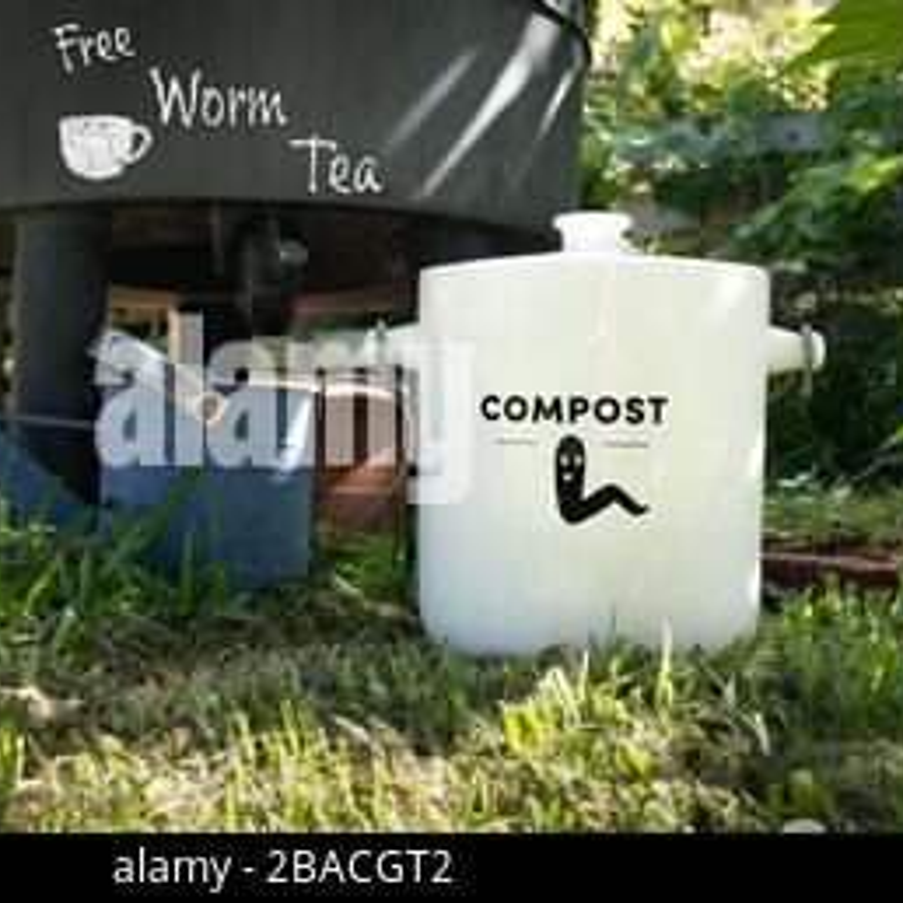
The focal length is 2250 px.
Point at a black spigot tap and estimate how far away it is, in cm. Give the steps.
Position in the image: (271, 278)
Opposite edges: (267, 218), (271, 334)
Apparent size = √((271 - 267)² + (334 - 218)²) = 116 px
Actual size ≈ 8.3 cm
Depth = focal length · actual size / apparent size = 2250 · 8.3 / 116 = 161.0 cm
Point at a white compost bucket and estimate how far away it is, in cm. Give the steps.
Position in the image: (593, 446)
Opposite edges: (561, 642), (628, 222)
Apparent size = √((628 - 561)² + (642 - 222)²) = 425 px
Actual size ≈ 26.0 cm
Depth = focal length · actual size / apparent size = 2250 · 26.0 / 425 = 137.6 cm
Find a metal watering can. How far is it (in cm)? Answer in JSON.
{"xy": [162, 463], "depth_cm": 159.1}
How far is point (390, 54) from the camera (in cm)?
161.8
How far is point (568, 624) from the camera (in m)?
1.373
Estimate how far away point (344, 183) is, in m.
1.614
